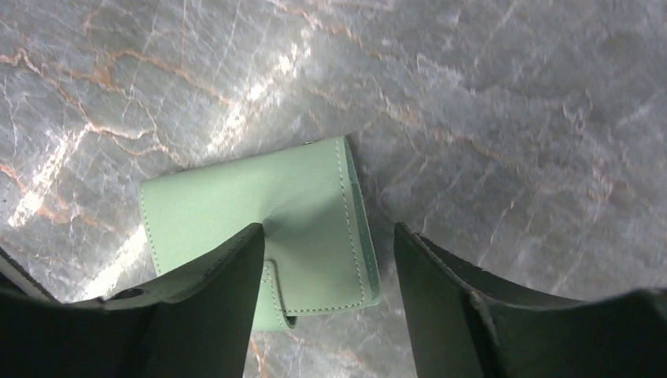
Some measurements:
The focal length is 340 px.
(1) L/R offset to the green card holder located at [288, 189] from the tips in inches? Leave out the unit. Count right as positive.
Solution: -0.7
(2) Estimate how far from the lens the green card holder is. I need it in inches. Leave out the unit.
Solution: 5.9
